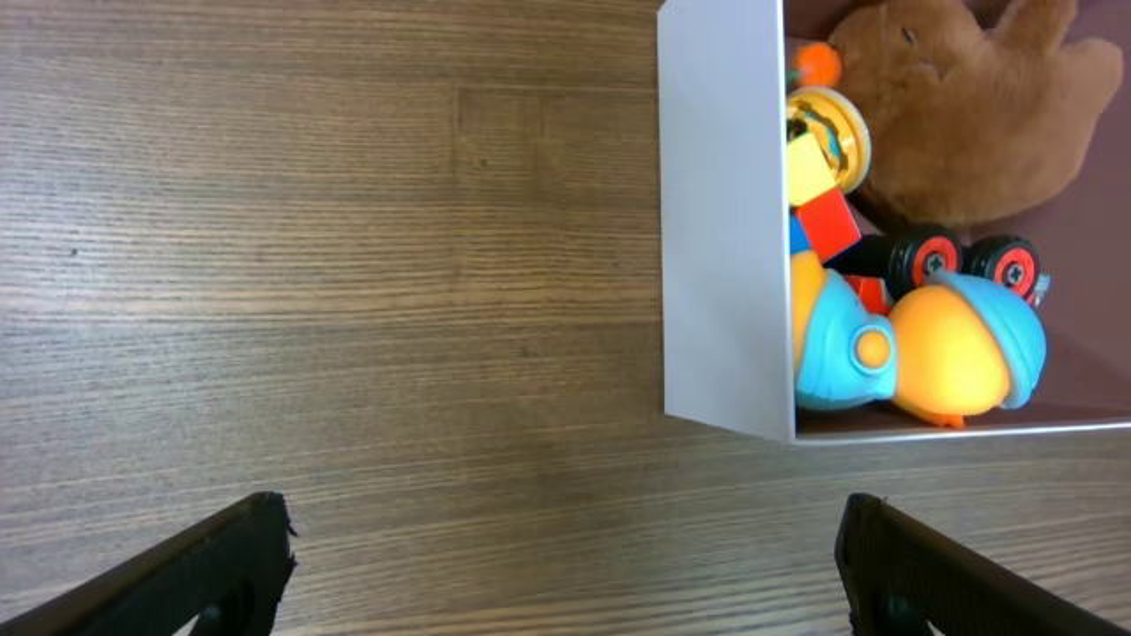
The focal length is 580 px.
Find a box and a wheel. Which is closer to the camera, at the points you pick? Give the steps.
Box: at (728, 355), depth ≈ 20.3 cm
Wheel: at (1002, 258), depth ≈ 23.3 cm
Depths: 20.3 < 23.3
Closer to the camera: box
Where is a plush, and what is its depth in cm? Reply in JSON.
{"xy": [979, 99], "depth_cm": 22.5}
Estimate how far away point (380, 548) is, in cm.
22.9
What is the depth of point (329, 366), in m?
0.227
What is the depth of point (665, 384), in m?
0.260
